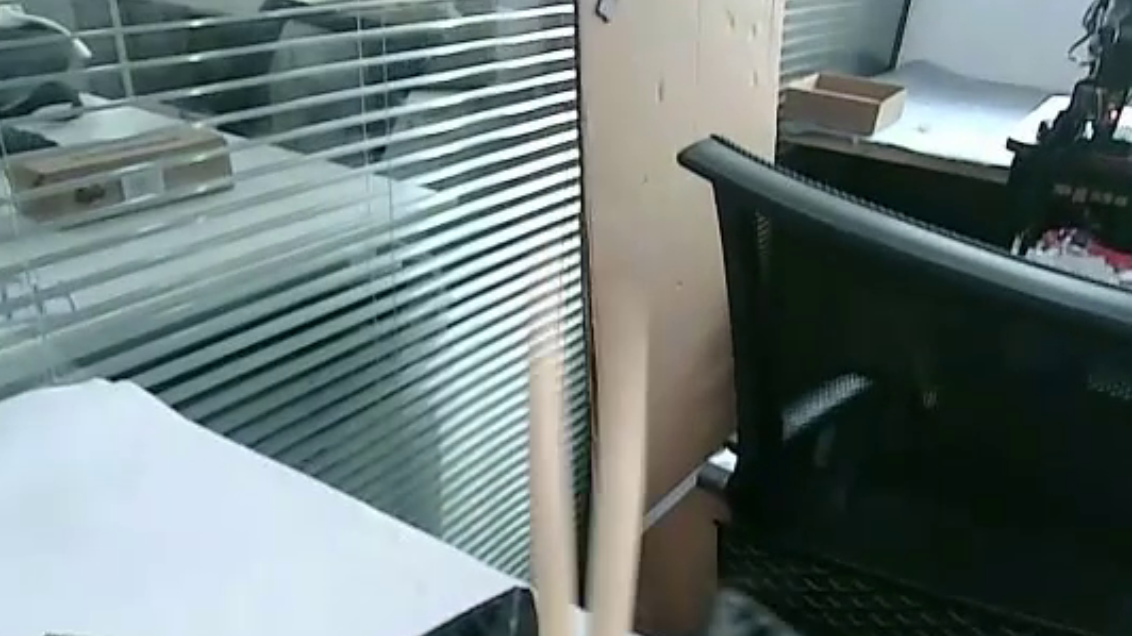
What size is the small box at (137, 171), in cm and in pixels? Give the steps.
True span ~ 17.0 cm
Opposite edges: (15, 193), (228, 155)
Span in pixels = sqrt((228 - 15)**2 + (193 - 155)**2) = 216 px
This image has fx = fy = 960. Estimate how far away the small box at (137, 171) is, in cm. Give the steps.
Depth = focal length * true span / span in pixels = 960 * 17.0 / 216 = 75.6 cm
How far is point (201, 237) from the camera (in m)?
0.814
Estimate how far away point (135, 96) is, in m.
0.733
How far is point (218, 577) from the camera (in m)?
0.506
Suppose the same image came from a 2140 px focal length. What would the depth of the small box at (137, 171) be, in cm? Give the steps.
Depth = focal length * true span / span in pixels = 2140 * 17.0 / 216 = 168.4 cm
